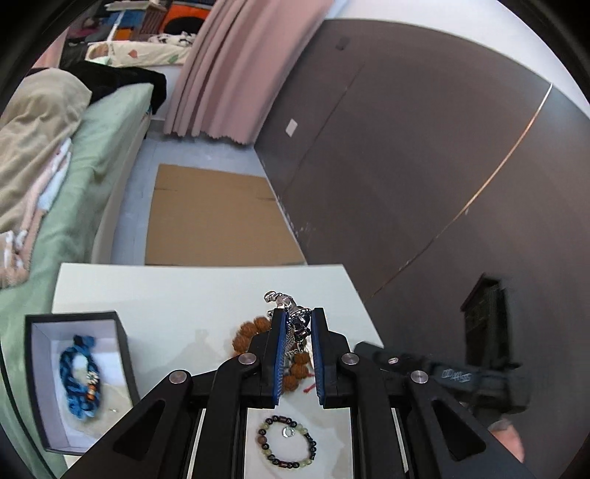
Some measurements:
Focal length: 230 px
Prompt: Using depth, how far is the surface at x=276, y=109 from the surface at x=302, y=209 in m? Leave out the unit.
Response: 0.853

Prompt: I'd like the distance from the camera to the surface at x=461, y=325. Report lengths in m. Leave out the unit.
Response: 0.482

Prompt: At what distance from the camera does the surface at x=201, y=194 appear in m? Leave out the unit.
Response: 1.025

Prompt: What is the depth value of the surface at x=202, y=273 in m? Leave out the unit.
Response: 0.269

Prompt: How far away does the surface at x=324, y=350 sit from the point where this was shot in m? Leave out the unit.
Response: 0.086

Prompt: Give the depth of the surface at x=276, y=109 relative to the camera. Report lengths in m. Leave out the unit.
Response: 1.344

